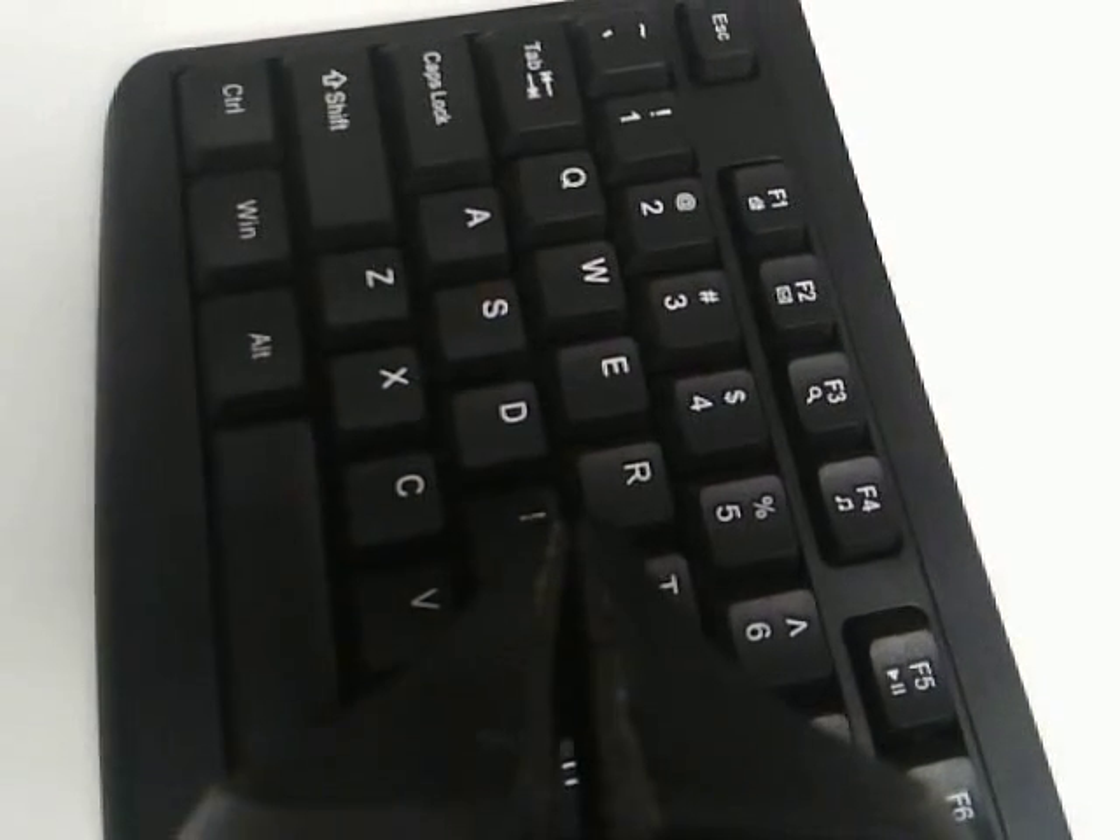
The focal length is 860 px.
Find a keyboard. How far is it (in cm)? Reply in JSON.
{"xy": [403, 315], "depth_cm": 14.9}
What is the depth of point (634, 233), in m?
0.156
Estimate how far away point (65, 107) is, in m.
0.170
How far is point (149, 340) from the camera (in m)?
0.148
